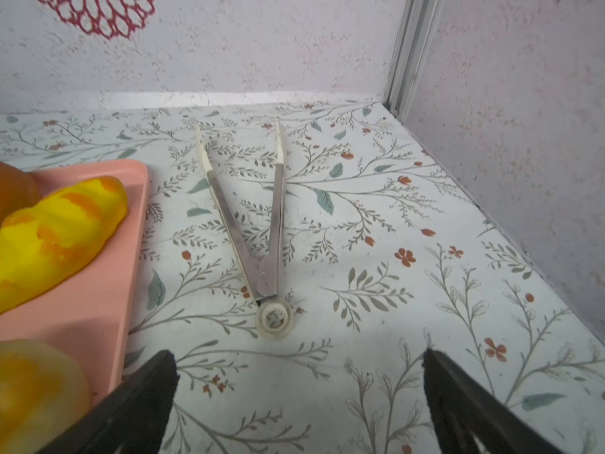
<question>Taking 100mm as the threshold, is the spot at [517, 66] beyond it from the camera?
A. Yes
B. No</question>
<answer>A.</answer>
<question>Is the spot at [541, 366] nearer the camera than the spot at [493, 142], or is it the reverse?
A. the spot at [541, 366]
B. the spot at [493, 142]</question>
<answer>A.</answer>
<question>Need the closer of the spot at [7, 316] and the spot at [531, 38] to the camera.
A. the spot at [7, 316]
B. the spot at [531, 38]</question>
<answer>A.</answer>
<question>How much deeper does the spot at [14, 170] sit in the image than the spot at [474, 364]?
A. 90mm
B. 57mm</question>
<answer>B.</answer>
<question>distance from the spot at [493, 142] to the spot at [541, 366]?
A. 248mm
B. 123mm</question>
<answer>A.</answer>
<question>Find the real distance, not the image one, between the spot at [474, 364] and the spot at [531, 38].
A. 306mm
B. 448mm
C. 209mm
D. 143mm</question>
<answer>A.</answer>
